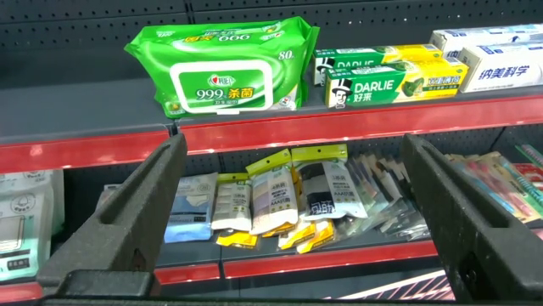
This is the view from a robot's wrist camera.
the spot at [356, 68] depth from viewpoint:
38.7 cm
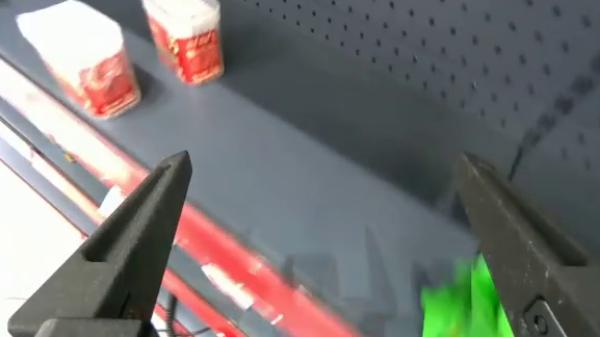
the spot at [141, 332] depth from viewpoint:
6.4 cm
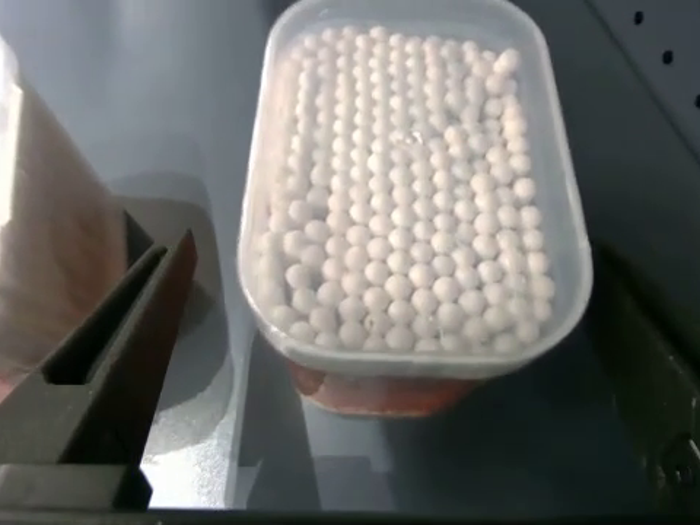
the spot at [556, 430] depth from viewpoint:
15.3 cm
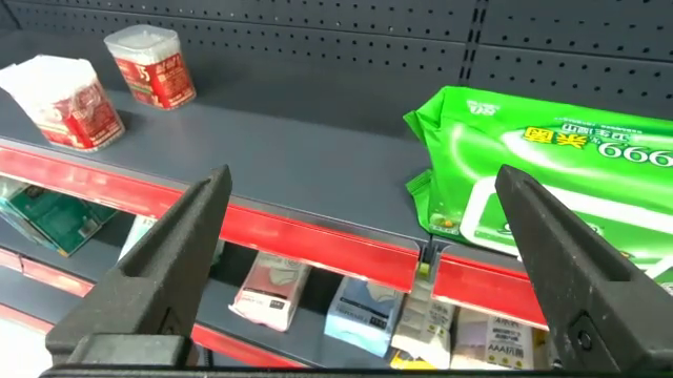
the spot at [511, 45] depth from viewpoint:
42.5 cm
